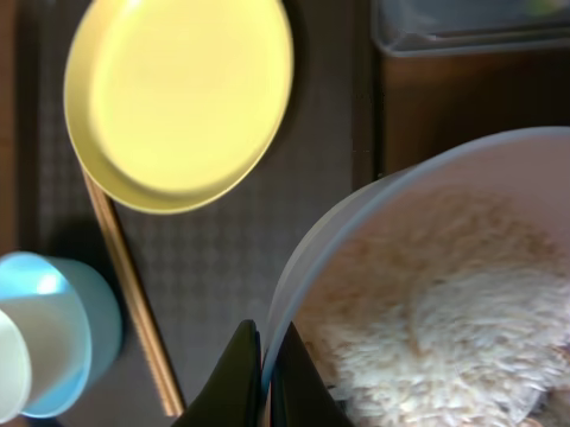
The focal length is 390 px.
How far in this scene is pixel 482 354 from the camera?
11.3cm

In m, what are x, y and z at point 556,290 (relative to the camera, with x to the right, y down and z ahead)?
(0.077, 0.022, 0.114)

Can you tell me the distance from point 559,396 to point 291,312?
0.09m

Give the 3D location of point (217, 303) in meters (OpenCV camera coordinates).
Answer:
(-0.048, 0.064, 0.271)

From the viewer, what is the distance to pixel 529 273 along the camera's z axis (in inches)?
4.51

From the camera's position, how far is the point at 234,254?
26.7 cm

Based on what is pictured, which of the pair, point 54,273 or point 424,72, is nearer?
point 424,72

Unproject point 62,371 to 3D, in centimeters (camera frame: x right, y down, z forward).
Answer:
(-14.6, 10.4, 24.2)

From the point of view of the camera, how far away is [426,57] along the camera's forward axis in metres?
0.23

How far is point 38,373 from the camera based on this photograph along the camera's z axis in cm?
22.3

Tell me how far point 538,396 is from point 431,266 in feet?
0.15

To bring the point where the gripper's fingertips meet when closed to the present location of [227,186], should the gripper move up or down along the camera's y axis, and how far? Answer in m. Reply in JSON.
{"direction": "up", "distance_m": 0.052}

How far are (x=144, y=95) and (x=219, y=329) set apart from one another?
0.596 ft

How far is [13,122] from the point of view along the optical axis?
334mm

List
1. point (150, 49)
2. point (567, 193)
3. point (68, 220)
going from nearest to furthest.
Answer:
point (567, 193)
point (150, 49)
point (68, 220)

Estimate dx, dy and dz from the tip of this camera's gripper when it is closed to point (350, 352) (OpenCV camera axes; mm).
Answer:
(25, 6, 18)

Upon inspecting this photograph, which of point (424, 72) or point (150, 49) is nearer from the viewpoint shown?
point (424, 72)

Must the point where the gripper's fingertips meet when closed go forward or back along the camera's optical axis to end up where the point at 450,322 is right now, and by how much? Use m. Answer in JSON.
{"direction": "forward", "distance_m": 0.020}

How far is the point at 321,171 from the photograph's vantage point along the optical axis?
0.25 metres

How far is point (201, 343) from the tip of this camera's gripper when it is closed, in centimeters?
19.8

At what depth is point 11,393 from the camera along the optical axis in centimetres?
23.4

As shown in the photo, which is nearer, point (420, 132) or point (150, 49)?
point (420, 132)

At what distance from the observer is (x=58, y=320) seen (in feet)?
0.81

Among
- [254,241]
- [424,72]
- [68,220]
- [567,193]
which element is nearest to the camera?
[567,193]

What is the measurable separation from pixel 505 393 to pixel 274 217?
6.65 inches

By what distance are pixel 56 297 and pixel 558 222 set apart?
28.6cm
